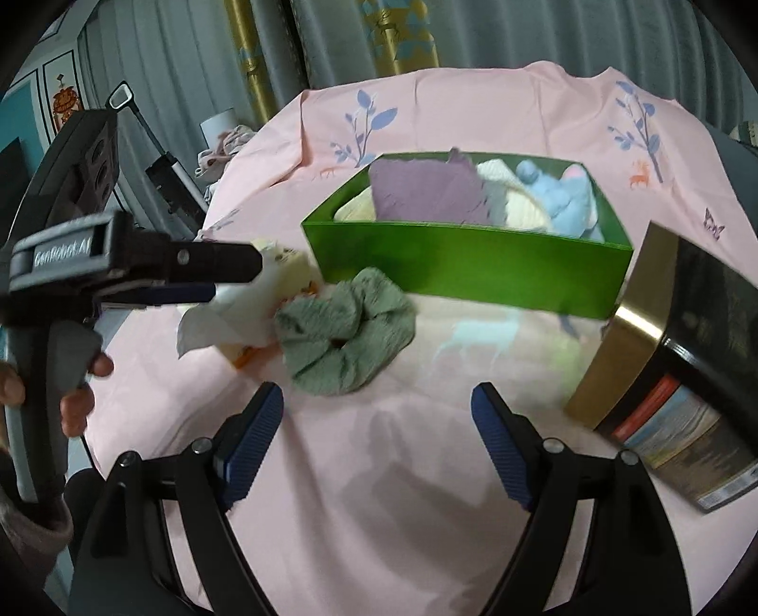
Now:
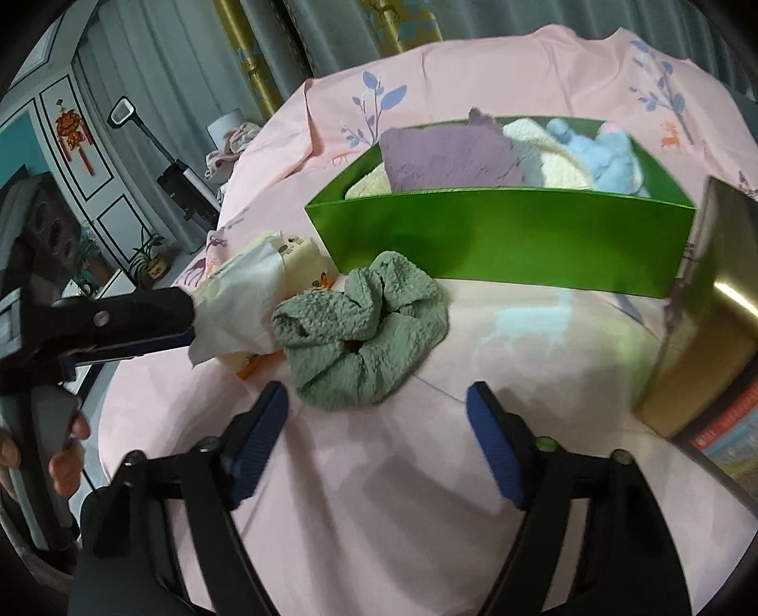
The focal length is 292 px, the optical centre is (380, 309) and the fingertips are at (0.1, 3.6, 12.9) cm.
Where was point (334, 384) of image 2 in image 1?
[321, 373]
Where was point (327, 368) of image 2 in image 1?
[316, 360]
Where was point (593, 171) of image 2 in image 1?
[551, 211]
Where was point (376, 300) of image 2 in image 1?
[358, 308]
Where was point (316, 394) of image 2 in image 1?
[306, 381]
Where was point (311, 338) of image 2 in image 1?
[306, 335]
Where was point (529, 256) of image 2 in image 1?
[485, 280]
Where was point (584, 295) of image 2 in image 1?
[531, 314]
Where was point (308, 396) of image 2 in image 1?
[299, 382]
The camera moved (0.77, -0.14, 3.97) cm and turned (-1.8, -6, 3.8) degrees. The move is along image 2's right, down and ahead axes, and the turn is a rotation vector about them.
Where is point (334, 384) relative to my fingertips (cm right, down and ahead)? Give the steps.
Same point in image 1: (321, 373)
Lens distortion: small
With the camera's turn undone = (321, 373) rotated by (1.8, 6, -3.8) degrees = (356, 365)
Shift in x = 356 - 334 = 22 px
Pixels from centre = 356 - 380 = -24 px
Depth = (focal length × move right - pixels from centre × move ahead) / shift = (292 × 0.77 - (-24) × 3.97) / 22 = (224.84 - (-95.28)) / 22 = 320.12 / 22 = 14.6 cm
Right of the camera = (x - centre x) × depth / focal length = (334 - 380) × 14.6 / 292 = -2.3 cm
Down from the camera = (y - centre y) × depth / focal length = (384 - 309) × 14.6 / 292 = 3.8 cm
Offset = (right, down, depth) - fingertips = (-2.3, 3.8, 14.6) - (0.1, 3.6, 12.9) = (-2.4, 0.2, 1.7) cm
If I closed now, would that point be between the fingertips? maybe
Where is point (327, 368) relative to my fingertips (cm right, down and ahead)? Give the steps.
Same point in image 1: (316, 360)
Lens distortion: small
With the camera's turn undone = (316, 360) rotated by (1.8, 6, -3.8) degrees = (351, 353)
Shift in x = 351 - 327 = 24 px
Pixels from centre = 351 - 380 = -29 px
Depth = (focal length × move right - pixels from centre × move ahead) / shift = (292 × 0.77 - (-29) × 3.97) / 24 = (224.84 - (-115.13)) / 24 = 339.97 / 24 = 14.2 cm
Right of the camera = (x - centre x) × depth / focal length = (327 - 380) × 14.2 / 292 = -2.6 cm
Down from the camera = (y - centre y) × depth / focal length = (368 - 309) × 14.2 / 292 = 2.9 cm
Offset = (right, down, depth) - fingertips = (-2.6, 2.9, 14.2) - (0.1, 3.6, 12.9) = (-2.7, -0.7, 1.3) cm
If I closed now, would that point be between the fingertips? maybe
